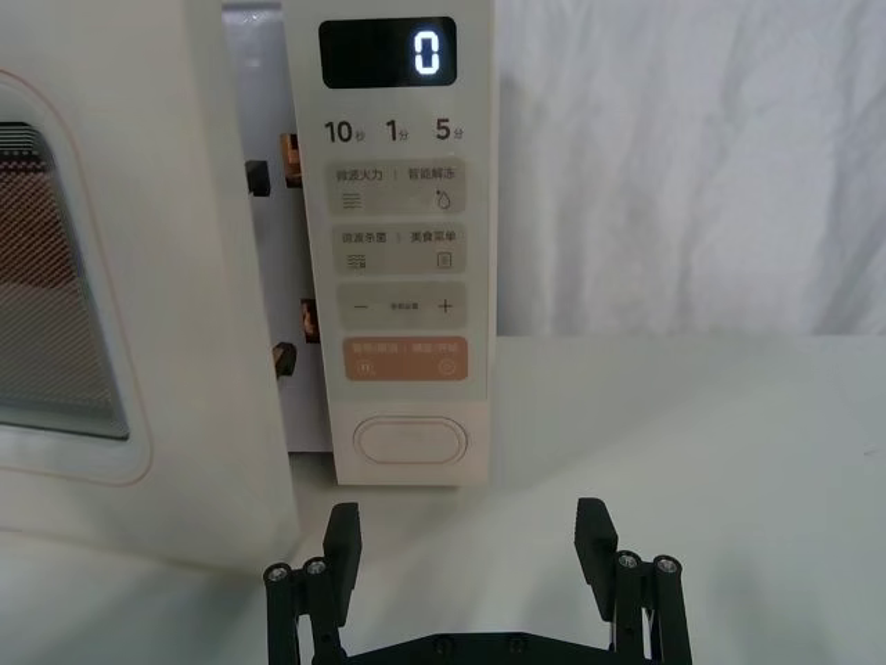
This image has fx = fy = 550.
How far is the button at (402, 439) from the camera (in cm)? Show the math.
Actual span ≈ 5.7 cm
Edges: (353, 439), (465, 439)
Apparent span = 465 - 353 = 112 px
Depth = focal length * actual span / apparent span = 550 * 5.7 / 112 = 28.0 cm
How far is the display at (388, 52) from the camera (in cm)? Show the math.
Actual span ≈ 5.2 cm
Edges: (322, 55), (456, 50)
Apparent span = sqrt((456 - 322)^2 + (55 - 50)^2) = 134 px
Depth = focal length * actual span / apparent span = 550 * 5.2 / 134 = 21.3 cm
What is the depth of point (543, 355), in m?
0.461
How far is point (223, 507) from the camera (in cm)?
19.8
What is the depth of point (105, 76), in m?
0.135
